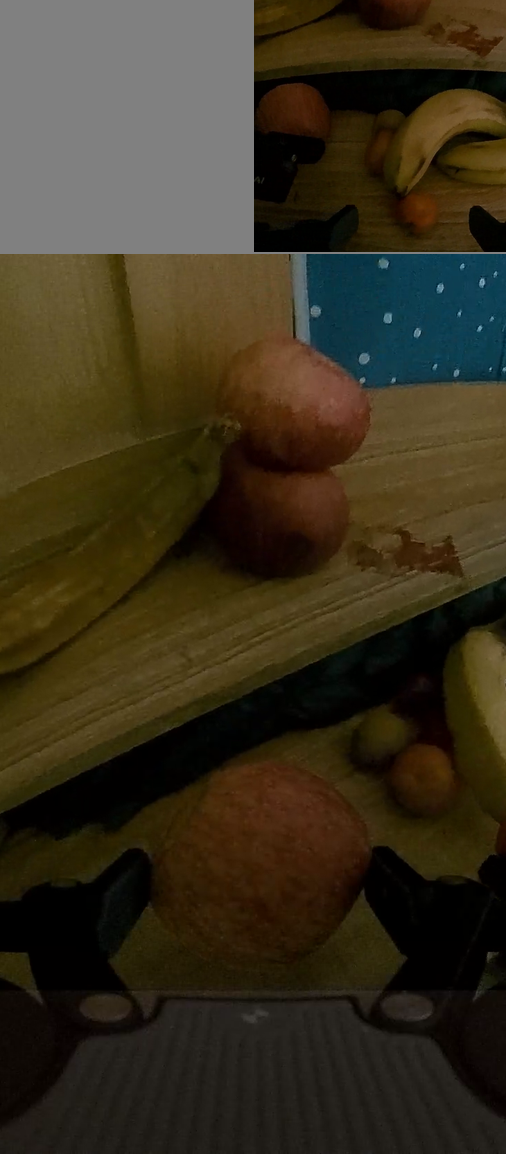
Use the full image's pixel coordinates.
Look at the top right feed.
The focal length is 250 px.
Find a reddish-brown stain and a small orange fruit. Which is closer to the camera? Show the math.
Reddish-brown stain: at (463, 35), depth ≈ 19.6 cm
Small orange fruit: at (418, 212), depth ≈ 15.5 cm
Depths: 15.5 < 19.6
Closer to the camera: small orange fruit
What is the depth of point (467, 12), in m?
0.221
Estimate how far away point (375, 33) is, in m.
0.202
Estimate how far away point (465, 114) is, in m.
0.176
